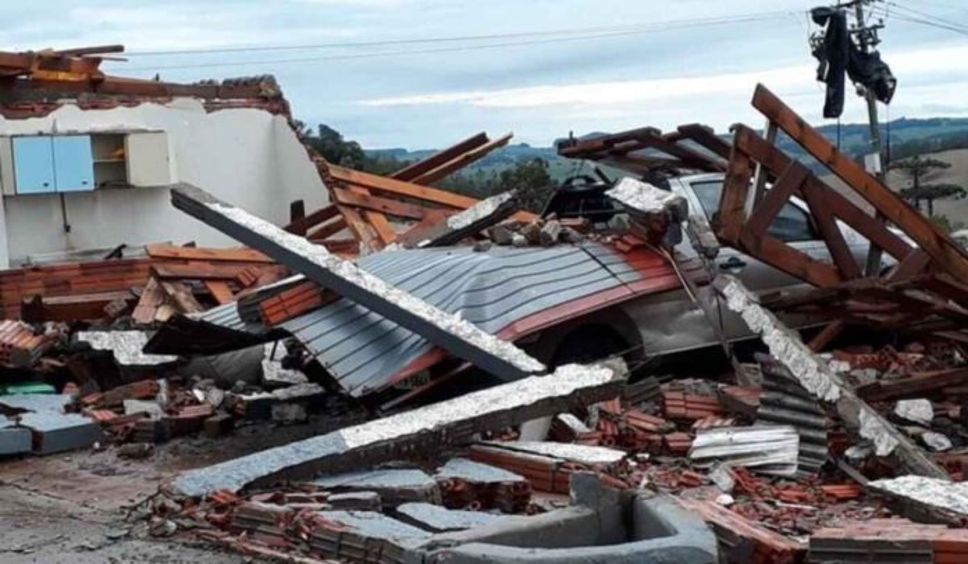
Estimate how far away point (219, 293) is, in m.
15.00
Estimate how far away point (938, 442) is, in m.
8.98
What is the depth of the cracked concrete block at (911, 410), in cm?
942.2
